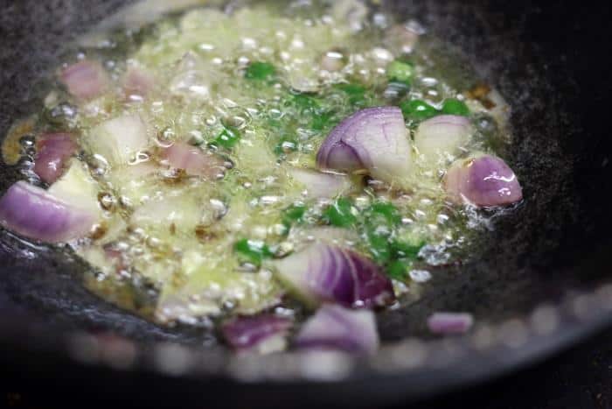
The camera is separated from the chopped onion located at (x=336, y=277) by 0.278 m.
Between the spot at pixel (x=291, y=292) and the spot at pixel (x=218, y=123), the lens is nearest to the spot at pixel (x=291, y=292).
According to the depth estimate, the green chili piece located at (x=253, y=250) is 0.293 m from the camera.
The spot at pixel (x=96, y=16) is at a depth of 0.368 m.
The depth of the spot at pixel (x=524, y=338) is 0.234 m.
